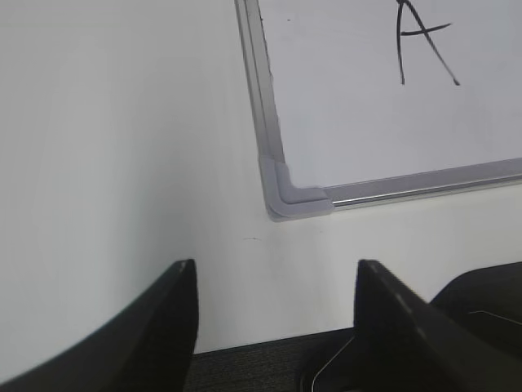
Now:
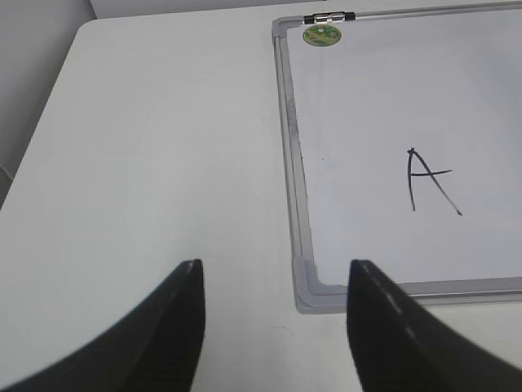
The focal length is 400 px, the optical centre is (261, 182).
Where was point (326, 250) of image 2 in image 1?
[298, 145]
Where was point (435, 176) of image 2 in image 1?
[429, 34]
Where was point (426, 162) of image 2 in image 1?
[419, 16]
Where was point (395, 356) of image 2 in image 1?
on the gripper
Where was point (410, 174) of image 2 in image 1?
[400, 33]
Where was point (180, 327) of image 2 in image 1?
on the gripper
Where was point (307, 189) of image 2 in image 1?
[271, 64]
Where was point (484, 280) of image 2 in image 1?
[477, 165]
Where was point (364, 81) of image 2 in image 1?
out of view
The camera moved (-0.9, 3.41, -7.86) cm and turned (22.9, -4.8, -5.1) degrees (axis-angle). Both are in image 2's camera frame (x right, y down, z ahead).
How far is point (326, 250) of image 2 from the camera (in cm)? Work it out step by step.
Match in image 1: (298, 145)
Lens distortion: small
Corrected for the turn = (298, 145) rotated by (-22.9, 4.8, 5.1) degrees = (331, 315)
Parallax in y = 315 - 250 = 65 px
Pixels from centre = 315 - 182 = 133 px
Depth = (focal length * move down - pixels from centre * move ahead) / parallax = (400 * 3.41 - 133 * (-7.86)) / 65 = (1364 - (-1045.38)) / 65 = 2409.38 / 65 = 37.1 cm
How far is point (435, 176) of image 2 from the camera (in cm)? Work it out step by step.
Match in image 1: (429, 34)
Lens distortion: small
Corrected for the turn = (429, 34) rotated by (-22.9, 4.8, 5.1) degrees = (465, 214)
Parallax in y = 214 - 176 = 38 px
Pixels from centre = 214 - 182 = 32 px
Depth = (focal length * move down - pixels from centre * move ahead) / parallax = (400 * 3.41 - 32 * (-7.86)) / 38 = (1364 - (-251.52)) / 38 = 1615.52 / 38 = 42.5 cm
